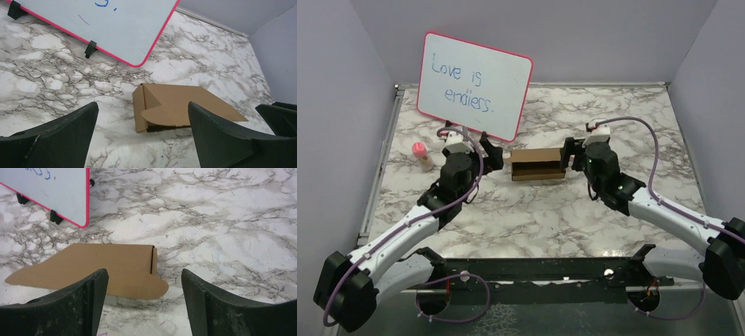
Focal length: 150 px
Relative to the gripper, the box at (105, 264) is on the left.
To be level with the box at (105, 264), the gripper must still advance 60 mm.
